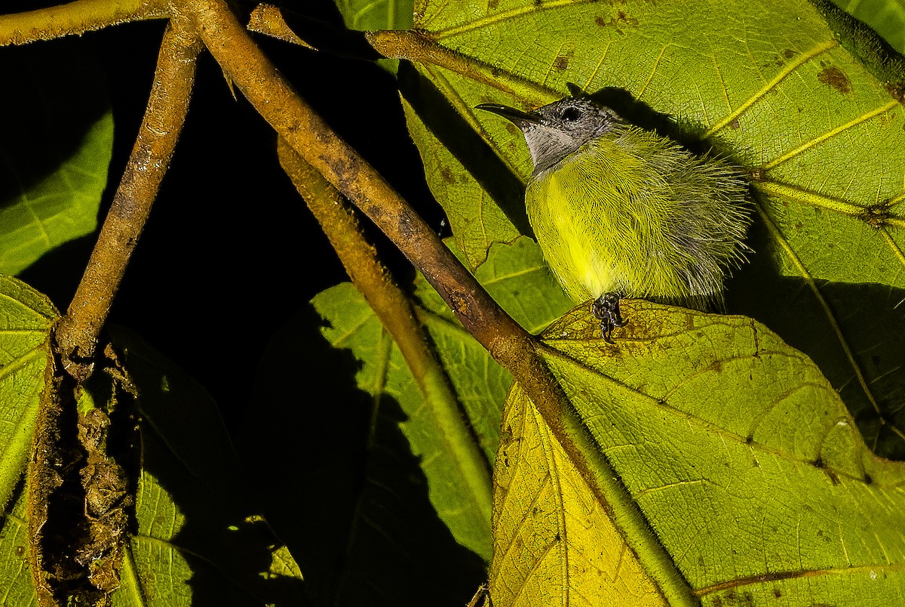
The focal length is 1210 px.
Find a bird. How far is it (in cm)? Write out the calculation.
Location: (628, 209)
Edges: (481, 103), (723, 277)
Apparent size = sqrt((723 - 481)^2 + (277 - 103)^2) = 298 px
Real size ≈ 8.0 cm
Distance from the camera = focal length * real size / apparent size = 1210 * 8.0 / 298 = 32.5 cm
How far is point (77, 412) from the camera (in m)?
0.260
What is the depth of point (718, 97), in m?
0.289
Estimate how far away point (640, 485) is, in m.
0.253
